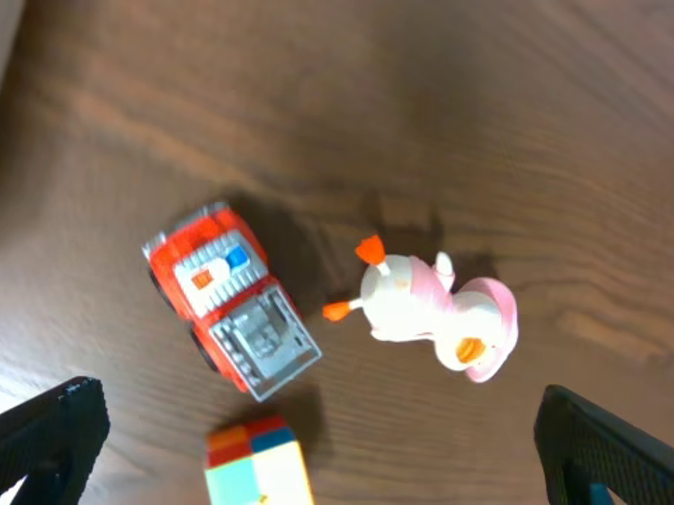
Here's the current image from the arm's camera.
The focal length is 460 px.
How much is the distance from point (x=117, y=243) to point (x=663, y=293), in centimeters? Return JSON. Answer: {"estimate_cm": 43.5}
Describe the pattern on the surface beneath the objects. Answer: It has a brown wood grain with darker and lighter streaks.
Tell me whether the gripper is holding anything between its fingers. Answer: No, it's empty.
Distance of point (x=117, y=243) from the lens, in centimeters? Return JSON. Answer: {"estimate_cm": 26.6}
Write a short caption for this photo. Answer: Small toys on a wooden surface
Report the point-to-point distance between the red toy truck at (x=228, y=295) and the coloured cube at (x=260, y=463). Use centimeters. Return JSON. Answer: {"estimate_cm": 9.5}
